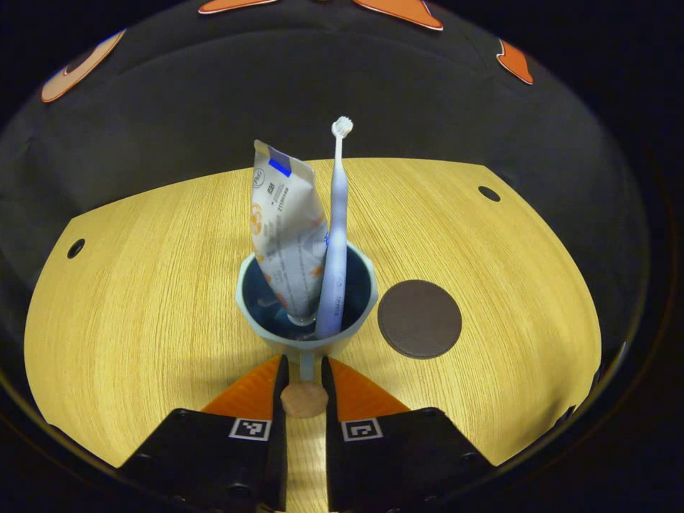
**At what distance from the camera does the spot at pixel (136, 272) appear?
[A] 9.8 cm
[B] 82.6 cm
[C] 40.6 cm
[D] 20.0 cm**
D

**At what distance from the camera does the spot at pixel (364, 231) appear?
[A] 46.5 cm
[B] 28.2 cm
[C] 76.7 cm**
B

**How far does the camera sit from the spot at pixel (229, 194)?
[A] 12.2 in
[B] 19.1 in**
A

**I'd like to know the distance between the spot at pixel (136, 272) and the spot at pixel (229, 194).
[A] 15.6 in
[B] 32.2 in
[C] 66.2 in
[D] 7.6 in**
D

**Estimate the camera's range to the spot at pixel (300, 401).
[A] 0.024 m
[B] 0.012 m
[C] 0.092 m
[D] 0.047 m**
C

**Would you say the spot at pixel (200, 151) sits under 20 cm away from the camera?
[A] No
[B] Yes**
A

